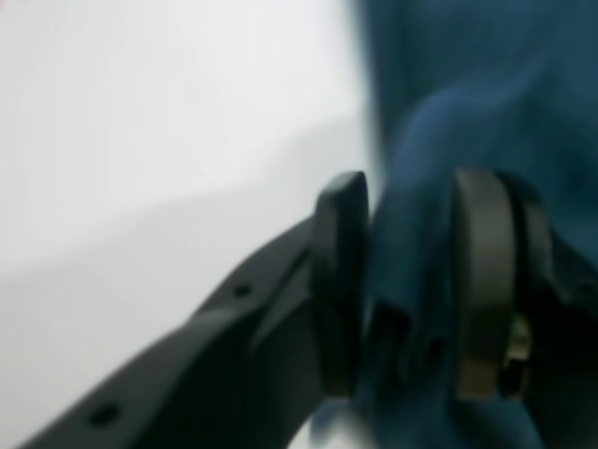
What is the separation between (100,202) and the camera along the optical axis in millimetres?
201

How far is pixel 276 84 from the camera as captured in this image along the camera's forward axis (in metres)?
0.162

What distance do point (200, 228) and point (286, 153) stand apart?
0.041 m

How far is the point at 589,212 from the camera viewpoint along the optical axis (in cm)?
11.9

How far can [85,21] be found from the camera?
186 mm

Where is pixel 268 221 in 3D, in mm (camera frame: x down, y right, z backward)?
(-1, -8, -174)

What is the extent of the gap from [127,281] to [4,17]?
9.4cm

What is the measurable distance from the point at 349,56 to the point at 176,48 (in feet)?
0.182

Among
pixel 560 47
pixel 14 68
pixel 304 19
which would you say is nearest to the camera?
pixel 560 47

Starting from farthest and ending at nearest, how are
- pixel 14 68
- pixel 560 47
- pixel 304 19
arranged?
1. pixel 14 68
2. pixel 304 19
3. pixel 560 47

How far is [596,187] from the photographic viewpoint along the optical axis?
116mm

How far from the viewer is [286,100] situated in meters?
0.162

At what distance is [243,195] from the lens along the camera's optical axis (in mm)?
176

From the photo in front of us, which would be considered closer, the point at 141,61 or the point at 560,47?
the point at 560,47

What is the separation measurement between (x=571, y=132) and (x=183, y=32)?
11.7 centimetres

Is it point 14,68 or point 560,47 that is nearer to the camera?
point 560,47

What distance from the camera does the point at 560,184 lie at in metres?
0.119

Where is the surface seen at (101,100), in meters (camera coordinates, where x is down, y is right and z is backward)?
(-0.040, -0.061, -0.190)

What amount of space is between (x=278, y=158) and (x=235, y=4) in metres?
0.045

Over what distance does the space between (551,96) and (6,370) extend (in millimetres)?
230

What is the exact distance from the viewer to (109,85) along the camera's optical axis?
18.8 cm

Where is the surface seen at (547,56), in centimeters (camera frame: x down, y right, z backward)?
(-3.9, 5.7, -11.5)

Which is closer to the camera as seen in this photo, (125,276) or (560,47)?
(560,47)
